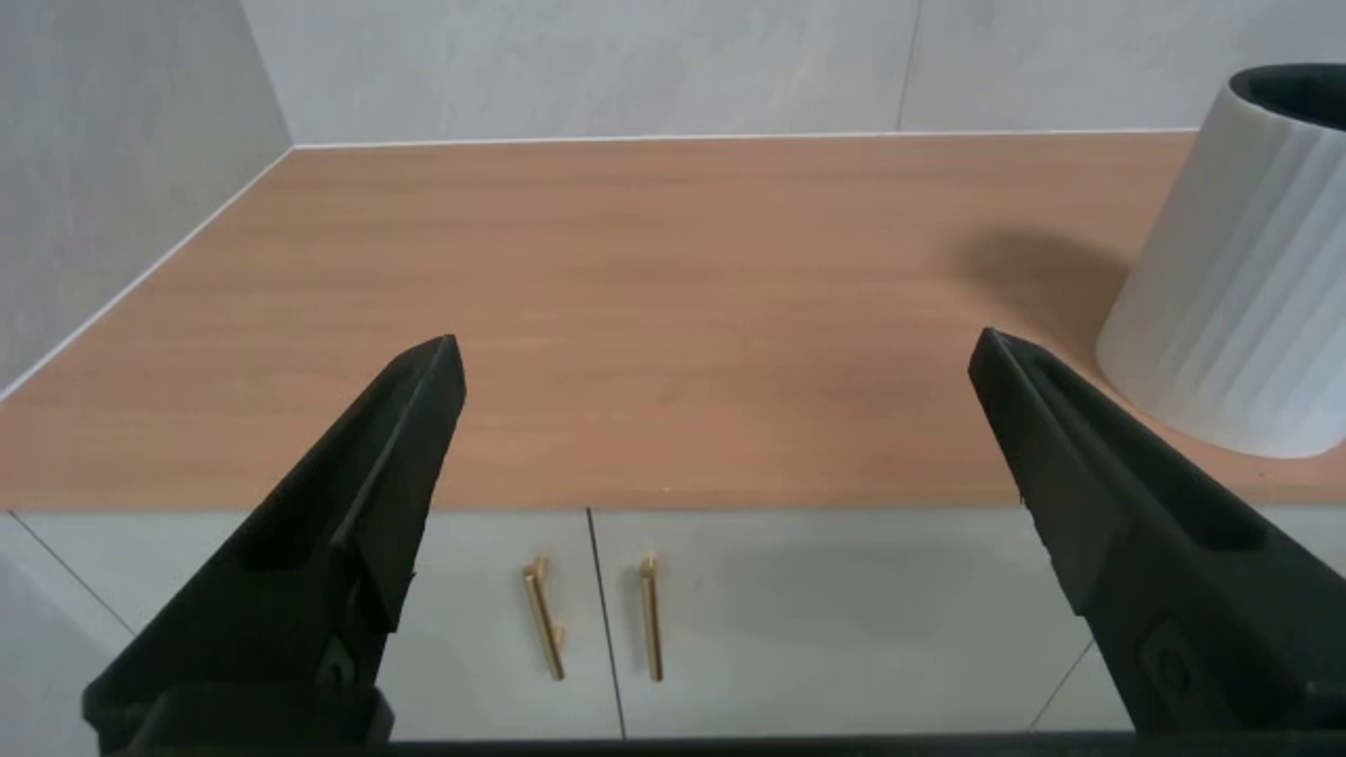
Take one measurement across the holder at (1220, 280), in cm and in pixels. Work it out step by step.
Physical size ≈ 22.4 cm
Edge pixels: (1220, 91), (1220, 446)
Size in the image = 446 - 91 = 355 px
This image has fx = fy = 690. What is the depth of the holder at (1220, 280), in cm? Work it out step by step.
Depth = focal length * physical size / size in the image = 690 * 22.4 / 355 = 43.5 cm
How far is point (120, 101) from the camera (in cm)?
63.3
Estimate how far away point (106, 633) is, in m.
0.562
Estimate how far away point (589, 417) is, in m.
0.478
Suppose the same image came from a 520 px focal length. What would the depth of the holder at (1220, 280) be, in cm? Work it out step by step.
Depth = focal length * physical size / size in the image = 520 * 22.4 / 355 = 32.8 cm
